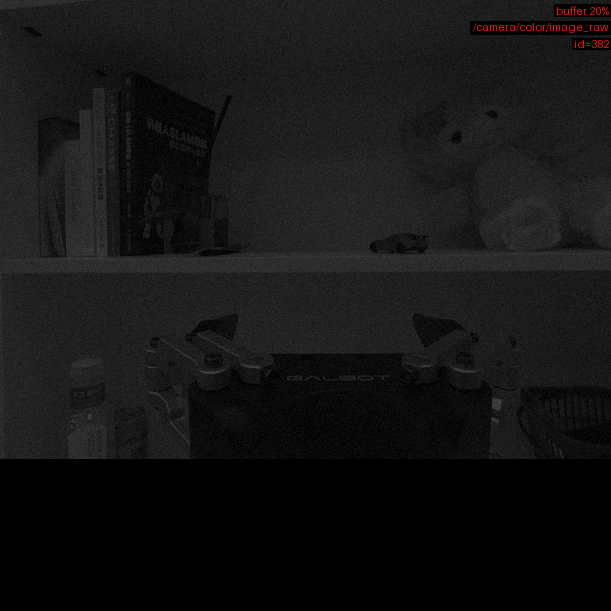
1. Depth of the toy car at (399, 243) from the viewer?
0.447m
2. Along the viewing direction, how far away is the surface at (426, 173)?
0.592m
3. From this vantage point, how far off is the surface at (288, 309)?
0.673m
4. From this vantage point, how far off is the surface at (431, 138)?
0.574m
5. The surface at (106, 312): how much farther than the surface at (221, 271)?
0.239m
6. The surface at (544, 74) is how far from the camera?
0.587m
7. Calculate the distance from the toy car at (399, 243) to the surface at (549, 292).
0.365m
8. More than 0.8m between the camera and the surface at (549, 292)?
nope
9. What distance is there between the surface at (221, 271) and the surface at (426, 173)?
0.383m
